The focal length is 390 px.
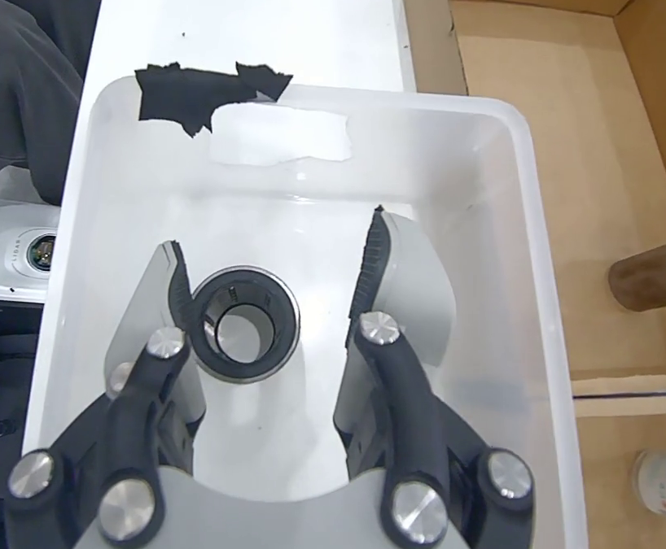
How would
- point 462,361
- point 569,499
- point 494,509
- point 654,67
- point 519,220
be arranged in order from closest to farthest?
point 494,509 → point 569,499 → point 519,220 → point 462,361 → point 654,67

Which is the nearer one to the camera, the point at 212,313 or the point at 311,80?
the point at 212,313

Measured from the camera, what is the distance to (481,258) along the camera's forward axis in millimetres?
207

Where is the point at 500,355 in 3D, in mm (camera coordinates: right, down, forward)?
(78, 38, 192)

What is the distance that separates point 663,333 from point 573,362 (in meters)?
0.078

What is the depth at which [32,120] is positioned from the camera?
1.201 ft

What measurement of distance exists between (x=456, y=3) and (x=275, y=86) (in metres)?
0.254

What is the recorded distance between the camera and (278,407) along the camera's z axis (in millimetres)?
233

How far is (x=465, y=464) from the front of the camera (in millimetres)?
79

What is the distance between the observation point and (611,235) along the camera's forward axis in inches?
11.66

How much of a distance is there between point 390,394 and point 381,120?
0.147m

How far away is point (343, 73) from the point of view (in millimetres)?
292

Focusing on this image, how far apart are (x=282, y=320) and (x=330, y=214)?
0.351ft

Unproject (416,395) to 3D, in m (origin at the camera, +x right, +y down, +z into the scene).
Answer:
(0.016, 0.024, 0.080)

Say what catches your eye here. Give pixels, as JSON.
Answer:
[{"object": "clear plastic bin", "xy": [540, 286]}, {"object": "black ring", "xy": [247, 324]}]

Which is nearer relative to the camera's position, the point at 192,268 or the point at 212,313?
the point at 212,313

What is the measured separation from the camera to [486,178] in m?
0.202

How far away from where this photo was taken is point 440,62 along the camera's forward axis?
0.829 feet
